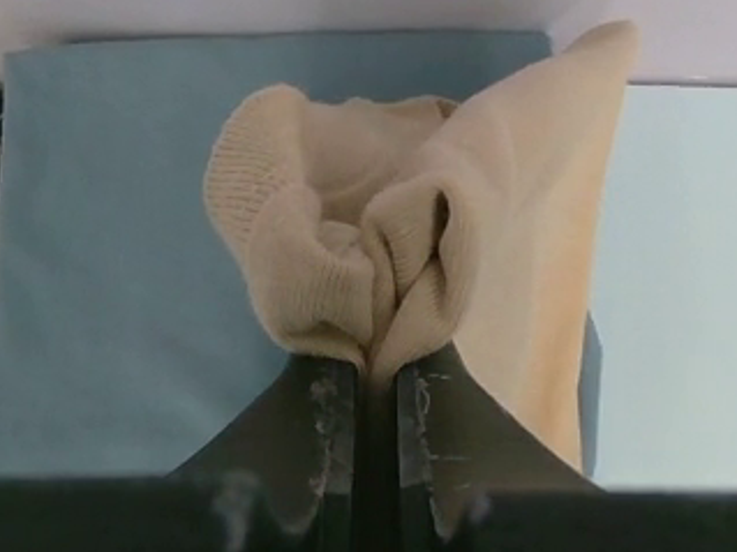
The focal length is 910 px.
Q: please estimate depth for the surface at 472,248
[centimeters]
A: 12.1 cm
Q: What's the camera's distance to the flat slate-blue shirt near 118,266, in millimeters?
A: 384 mm
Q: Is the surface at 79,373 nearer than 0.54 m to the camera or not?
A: yes
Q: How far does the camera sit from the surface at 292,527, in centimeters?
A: 4.4 cm
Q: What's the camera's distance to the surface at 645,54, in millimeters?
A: 384 mm
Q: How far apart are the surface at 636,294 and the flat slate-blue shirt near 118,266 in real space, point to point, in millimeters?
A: 224 mm
